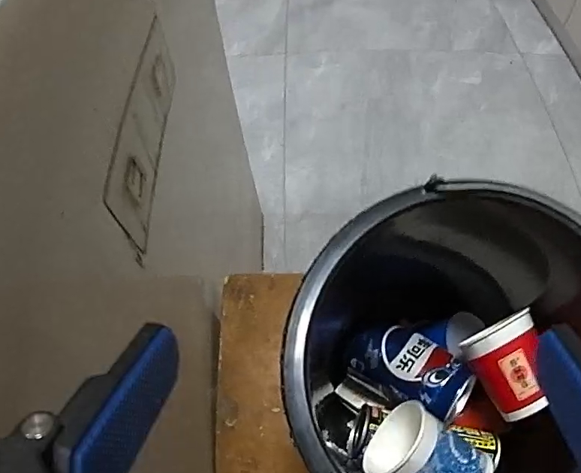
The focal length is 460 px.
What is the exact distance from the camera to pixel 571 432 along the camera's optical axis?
0.079 metres

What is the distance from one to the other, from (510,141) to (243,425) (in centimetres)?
102.5

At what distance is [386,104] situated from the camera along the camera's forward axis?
1206mm

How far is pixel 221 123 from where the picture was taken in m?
0.629

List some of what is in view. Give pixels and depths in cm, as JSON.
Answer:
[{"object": "blue paper cup", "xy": [433, 457], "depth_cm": 29.6}, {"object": "red paper cup", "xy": [508, 367], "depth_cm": 32.3}, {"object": "wooden board", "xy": [253, 382], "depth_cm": 48.4}, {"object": "blue soda can", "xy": [414, 359], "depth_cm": 38.0}]

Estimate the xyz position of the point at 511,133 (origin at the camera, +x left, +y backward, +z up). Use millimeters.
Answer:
(-603, -1134, 279)

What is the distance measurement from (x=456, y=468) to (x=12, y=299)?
30.6 centimetres

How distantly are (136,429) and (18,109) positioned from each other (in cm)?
11.7

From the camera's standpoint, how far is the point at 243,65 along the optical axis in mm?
1316

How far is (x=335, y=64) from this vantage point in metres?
1.290

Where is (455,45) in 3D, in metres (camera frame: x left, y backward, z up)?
(-0.517, -1.310, 0.609)

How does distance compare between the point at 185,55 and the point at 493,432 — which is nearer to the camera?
the point at 493,432

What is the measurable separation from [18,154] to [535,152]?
1.235 metres

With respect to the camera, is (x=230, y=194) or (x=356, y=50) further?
(x=356, y=50)

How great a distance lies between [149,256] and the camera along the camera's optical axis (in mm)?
341

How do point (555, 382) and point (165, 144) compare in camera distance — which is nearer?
point (555, 382)

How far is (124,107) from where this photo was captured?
0.296 metres

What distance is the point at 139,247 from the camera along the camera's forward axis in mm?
322
